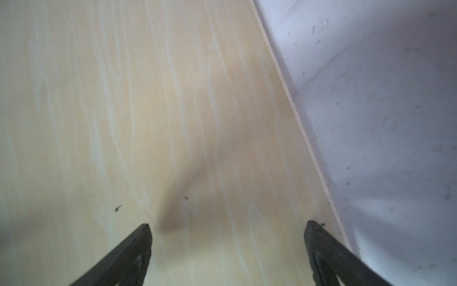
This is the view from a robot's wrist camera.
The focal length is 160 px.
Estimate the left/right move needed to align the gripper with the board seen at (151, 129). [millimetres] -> 53 mm to the left
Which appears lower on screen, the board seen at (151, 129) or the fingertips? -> the fingertips
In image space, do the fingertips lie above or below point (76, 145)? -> below
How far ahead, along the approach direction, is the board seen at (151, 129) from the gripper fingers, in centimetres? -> 4.0 cm
